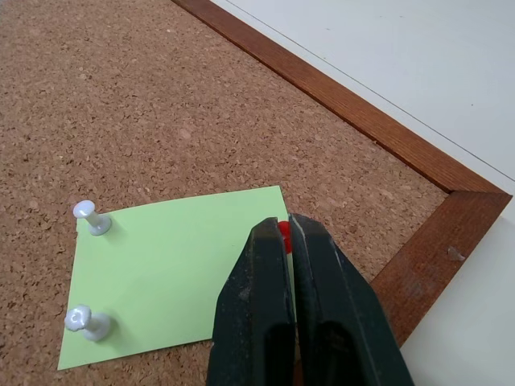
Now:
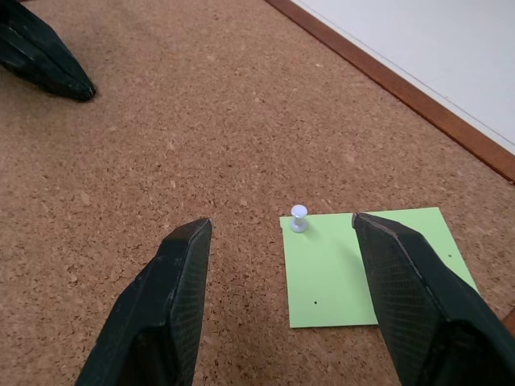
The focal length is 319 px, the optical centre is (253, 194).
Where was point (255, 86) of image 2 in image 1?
[84, 60]
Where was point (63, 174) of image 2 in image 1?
out of view
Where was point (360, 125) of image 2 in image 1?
[207, 93]
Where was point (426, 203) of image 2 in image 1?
[271, 178]
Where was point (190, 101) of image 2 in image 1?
out of view
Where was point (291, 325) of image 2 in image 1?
[59, 365]
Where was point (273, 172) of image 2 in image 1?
[83, 162]
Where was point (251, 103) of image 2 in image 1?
[74, 81]
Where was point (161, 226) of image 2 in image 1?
out of view
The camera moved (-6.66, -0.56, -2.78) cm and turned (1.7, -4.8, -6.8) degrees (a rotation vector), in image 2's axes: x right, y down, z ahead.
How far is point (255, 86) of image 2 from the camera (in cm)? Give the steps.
In image 1: (84, 60)
Lens distortion: small
Without the rotation = (84, 60) rotated by (-1.7, 4.8, 6.8) degrees = (134, 59)
Parallax in x = 134 - 255 = -121 px
Pixels from centre = 134 - 253 = -119 px
Depth = (focal length * move right - pixels from centre * move ahead) / parallax = (319 * (-6.66) - (-119) * (-2.78)) / (-121) = (-2124.54 - 330.82) / (-121) = -2455.36 / (-121) = 20.3 cm
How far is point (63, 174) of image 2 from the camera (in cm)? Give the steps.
In image 1: out of view, so can't triangulate
Depth: about 15.3 cm
